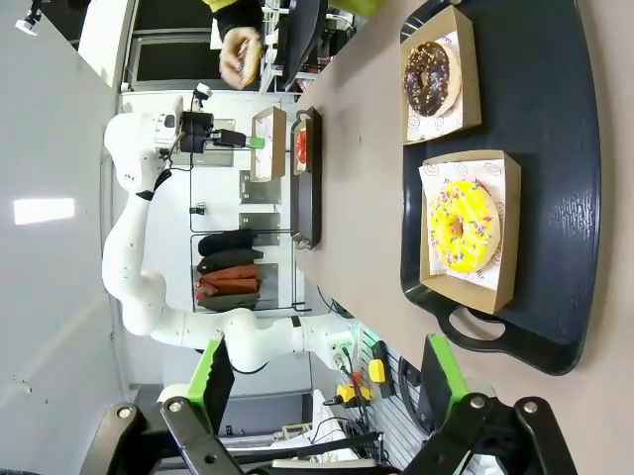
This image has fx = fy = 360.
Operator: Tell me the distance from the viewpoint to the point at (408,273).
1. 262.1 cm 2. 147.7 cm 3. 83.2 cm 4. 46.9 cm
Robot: 4. 46.9 cm
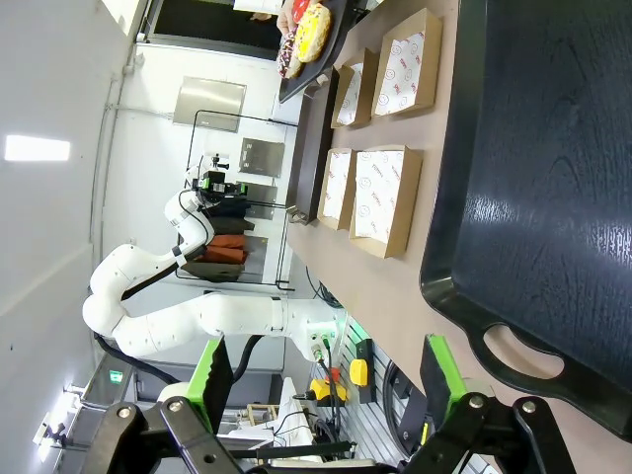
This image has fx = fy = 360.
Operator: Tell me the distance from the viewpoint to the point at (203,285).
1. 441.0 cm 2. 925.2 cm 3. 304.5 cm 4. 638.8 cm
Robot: 1. 441.0 cm
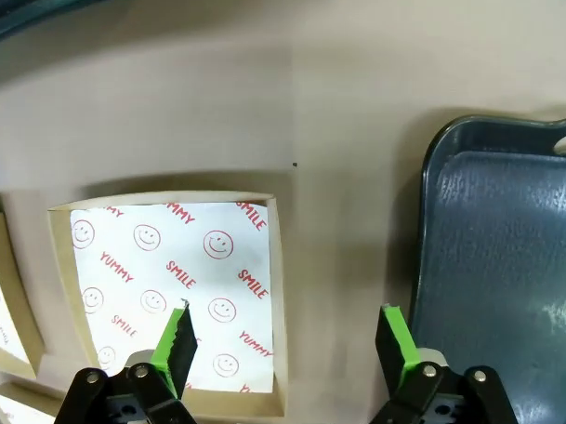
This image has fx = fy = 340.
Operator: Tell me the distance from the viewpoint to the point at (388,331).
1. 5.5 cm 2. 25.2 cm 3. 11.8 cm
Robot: 3. 11.8 cm
